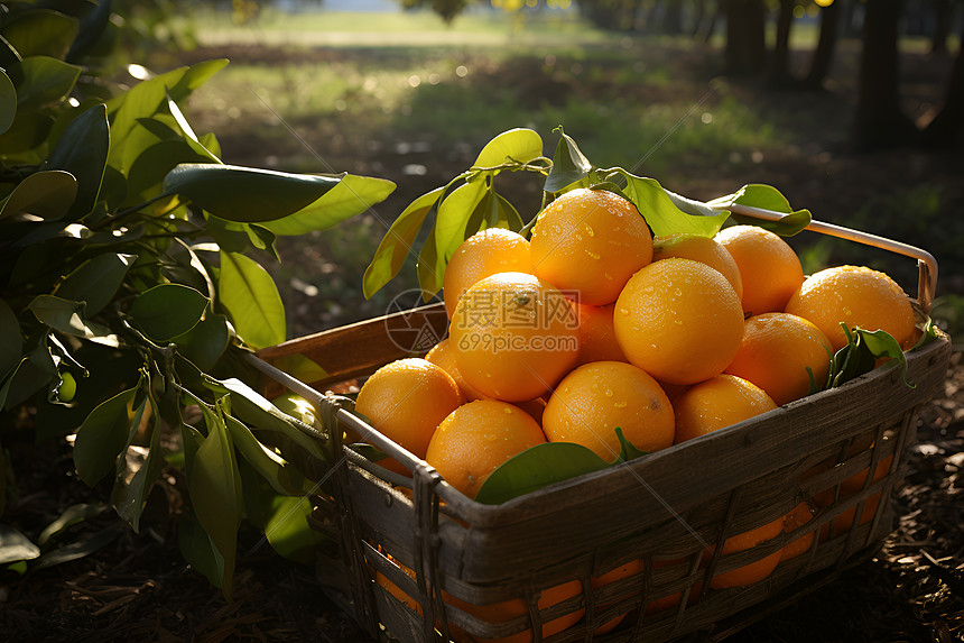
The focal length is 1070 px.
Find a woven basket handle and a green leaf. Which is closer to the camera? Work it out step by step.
Woven basket handle: pixel (867, 239), depth: about 76.8 cm
Green leaf: pixel (216, 490), depth: about 61.0 cm
Compare the depths: 61.0 < 76.8
Closer: green leaf
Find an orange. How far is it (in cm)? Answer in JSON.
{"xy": [609, 410], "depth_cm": 59.9}
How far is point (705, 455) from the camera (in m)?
0.592
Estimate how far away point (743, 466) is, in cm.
61.2
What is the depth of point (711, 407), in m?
0.630
